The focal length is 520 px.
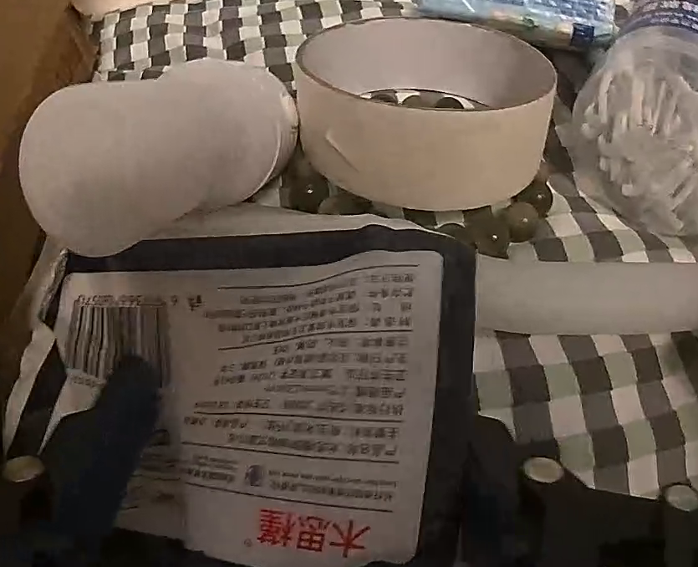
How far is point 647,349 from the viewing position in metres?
0.128

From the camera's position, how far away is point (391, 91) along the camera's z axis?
0.185 meters

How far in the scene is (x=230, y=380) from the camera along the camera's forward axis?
0.100 meters

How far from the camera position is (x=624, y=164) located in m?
0.141

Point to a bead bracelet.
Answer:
(519,218)

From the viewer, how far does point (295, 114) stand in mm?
145

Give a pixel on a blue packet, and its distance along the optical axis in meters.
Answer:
[519,5], 0.155 meters

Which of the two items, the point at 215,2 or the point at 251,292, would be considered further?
the point at 215,2

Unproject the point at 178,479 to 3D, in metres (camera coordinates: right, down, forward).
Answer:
(-0.034, 0.041, 0.097)

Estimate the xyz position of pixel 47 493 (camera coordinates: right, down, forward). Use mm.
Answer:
(-47, 35, 68)

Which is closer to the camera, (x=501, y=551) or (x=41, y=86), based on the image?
(x=501, y=551)

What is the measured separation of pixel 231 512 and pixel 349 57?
149 mm

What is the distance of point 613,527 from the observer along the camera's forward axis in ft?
0.231

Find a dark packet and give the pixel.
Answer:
[268, 377]

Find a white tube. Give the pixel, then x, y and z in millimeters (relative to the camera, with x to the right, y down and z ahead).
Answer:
[611, 298], at (75, 5, 133)

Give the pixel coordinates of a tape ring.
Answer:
[427, 118]

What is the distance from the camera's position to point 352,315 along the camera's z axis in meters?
0.096

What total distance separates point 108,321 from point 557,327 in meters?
0.114

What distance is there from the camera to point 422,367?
0.296ft

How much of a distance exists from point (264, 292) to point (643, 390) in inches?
4.09

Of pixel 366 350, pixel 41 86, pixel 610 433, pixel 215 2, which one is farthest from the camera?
pixel 215 2

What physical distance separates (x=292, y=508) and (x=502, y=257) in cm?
9.3

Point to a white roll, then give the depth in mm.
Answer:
(160, 143), 88 mm
